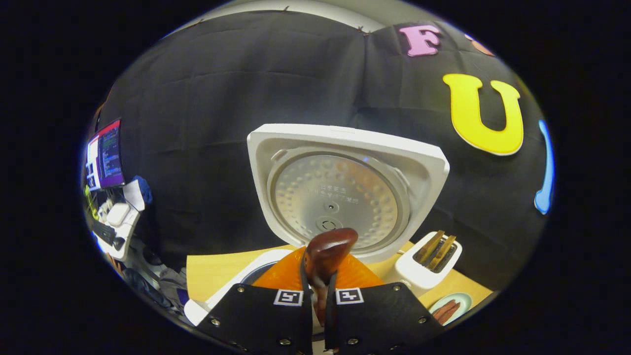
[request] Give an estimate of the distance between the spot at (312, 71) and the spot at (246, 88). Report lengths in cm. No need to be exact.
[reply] 37 cm
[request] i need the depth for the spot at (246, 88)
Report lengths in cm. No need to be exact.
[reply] 61 cm
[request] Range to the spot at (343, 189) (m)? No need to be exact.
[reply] 0.17 m
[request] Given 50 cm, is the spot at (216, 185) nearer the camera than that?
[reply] no
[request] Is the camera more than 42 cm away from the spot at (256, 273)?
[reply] no
